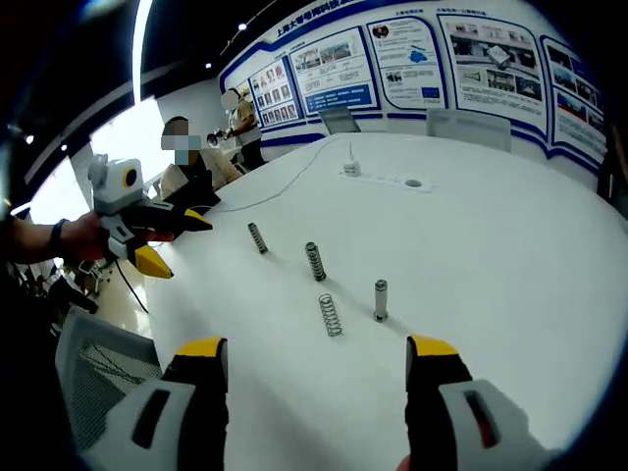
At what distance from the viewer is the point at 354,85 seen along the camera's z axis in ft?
5.953

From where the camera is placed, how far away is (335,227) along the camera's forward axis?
0.366 m

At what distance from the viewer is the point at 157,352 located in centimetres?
21.7

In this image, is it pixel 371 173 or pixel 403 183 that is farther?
pixel 371 173

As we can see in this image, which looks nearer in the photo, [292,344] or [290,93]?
[292,344]

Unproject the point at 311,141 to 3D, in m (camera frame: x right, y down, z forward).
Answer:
(-0.098, -1.522, 2.842)

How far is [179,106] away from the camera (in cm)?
290.3

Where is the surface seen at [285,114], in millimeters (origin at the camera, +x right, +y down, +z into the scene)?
(-524, -2046, 2797)

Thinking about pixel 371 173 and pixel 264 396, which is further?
pixel 371 173

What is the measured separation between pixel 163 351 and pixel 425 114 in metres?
2.347

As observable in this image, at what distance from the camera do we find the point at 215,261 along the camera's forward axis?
37.0cm

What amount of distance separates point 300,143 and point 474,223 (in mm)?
3171

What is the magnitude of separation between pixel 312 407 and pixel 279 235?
298 millimetres

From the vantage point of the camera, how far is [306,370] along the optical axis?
0.182m

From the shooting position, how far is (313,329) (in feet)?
0.720

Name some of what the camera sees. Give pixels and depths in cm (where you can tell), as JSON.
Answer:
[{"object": "bare metal pin", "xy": [381, 299], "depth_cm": 18.4}, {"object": "white table", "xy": [509, 256]}, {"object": "loose spring", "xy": [332, 313], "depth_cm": 23.0}]

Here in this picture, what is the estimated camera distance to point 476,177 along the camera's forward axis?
1.337 ft

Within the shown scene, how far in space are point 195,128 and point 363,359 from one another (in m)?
4.927
